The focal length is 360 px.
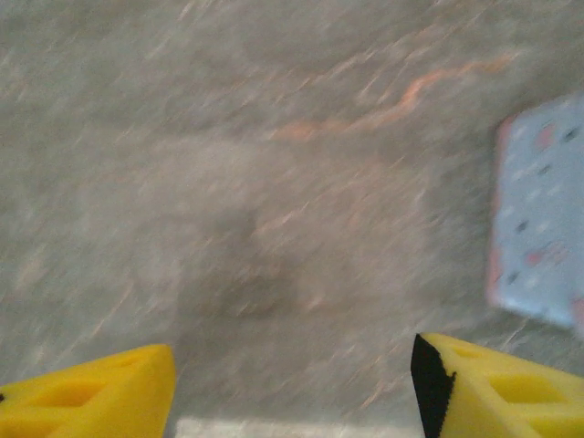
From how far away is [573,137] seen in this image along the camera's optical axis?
0.177m

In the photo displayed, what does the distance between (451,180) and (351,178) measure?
0.066m

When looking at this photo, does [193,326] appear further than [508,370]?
Yes

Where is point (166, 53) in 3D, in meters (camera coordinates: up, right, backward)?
(0.094, -0.068, -0.201)

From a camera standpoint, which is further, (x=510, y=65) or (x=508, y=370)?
(x=510, y=65)

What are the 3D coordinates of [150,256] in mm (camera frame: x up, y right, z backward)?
(-20, -76, -198)

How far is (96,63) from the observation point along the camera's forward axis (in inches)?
7.70

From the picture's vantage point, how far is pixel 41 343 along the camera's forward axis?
18.9 cm

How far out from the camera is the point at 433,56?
0.227 metres

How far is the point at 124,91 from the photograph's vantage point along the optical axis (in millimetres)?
198

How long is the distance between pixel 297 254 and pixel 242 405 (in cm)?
9.2

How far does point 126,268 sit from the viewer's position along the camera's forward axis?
0.196 metres

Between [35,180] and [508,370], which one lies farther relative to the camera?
[35,180]

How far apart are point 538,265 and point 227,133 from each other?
0.185 m

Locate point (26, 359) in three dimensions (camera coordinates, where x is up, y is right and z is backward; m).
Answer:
(-0.074, -0.138, -0.188)

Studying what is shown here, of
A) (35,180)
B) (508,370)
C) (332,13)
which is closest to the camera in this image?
(508,370)

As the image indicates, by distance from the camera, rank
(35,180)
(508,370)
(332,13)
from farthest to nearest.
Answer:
1. (332,13)
2. (35,180)
3. (508,370)

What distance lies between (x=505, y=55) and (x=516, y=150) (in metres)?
0.070

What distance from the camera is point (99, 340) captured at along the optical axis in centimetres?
19.3

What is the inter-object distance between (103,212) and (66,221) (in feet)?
0.065

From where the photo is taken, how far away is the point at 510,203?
0.709 feet

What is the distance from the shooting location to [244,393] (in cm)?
20.5

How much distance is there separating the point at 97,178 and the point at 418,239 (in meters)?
0.191
